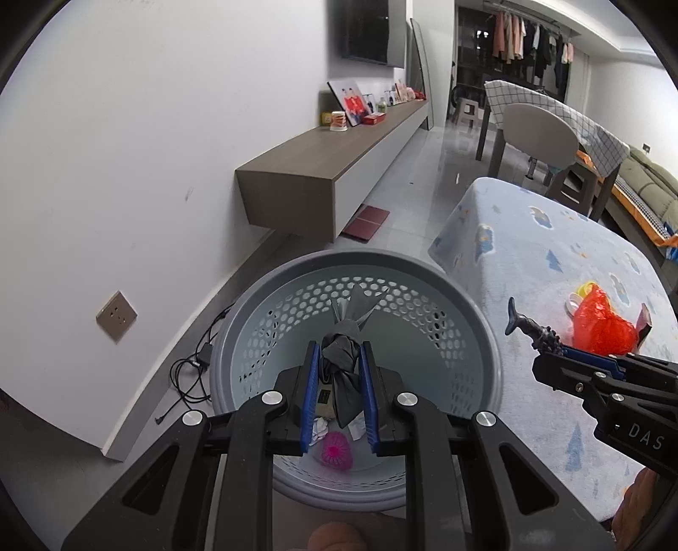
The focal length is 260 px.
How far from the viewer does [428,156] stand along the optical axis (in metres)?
1.87

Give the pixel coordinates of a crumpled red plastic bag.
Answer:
(602,326)

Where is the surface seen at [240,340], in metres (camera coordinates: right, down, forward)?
(-0.098, 0.056, 0.241)

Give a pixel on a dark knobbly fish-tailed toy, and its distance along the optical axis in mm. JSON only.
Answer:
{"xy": [532, 329], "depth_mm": 120}

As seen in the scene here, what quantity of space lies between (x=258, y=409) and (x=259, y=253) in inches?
35.30

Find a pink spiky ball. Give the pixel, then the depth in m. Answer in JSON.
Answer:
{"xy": [337, 450], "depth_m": 0.347}

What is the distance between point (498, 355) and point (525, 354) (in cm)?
5.6

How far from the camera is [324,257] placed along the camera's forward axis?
0.29m

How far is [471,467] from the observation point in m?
0.05

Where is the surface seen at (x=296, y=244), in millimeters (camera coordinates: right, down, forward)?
(-172, -156, 1030)

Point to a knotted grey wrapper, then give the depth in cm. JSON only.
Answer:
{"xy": [344, 365], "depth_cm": 11.2}

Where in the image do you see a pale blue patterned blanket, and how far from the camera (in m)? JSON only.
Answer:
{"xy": [530, 254], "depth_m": 0.329}

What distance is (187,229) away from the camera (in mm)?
585

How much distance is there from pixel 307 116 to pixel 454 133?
2648 mm

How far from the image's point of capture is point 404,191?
4.458ft

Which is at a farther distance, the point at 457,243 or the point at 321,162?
the point at 321,162

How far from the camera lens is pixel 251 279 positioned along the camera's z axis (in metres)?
0.90

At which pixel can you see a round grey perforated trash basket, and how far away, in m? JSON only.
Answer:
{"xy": [428, 271], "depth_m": 0.272}

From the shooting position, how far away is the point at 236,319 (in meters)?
0.24

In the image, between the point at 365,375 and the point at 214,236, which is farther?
the point at 214,236

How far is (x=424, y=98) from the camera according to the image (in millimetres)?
2180

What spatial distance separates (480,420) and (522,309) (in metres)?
0.27
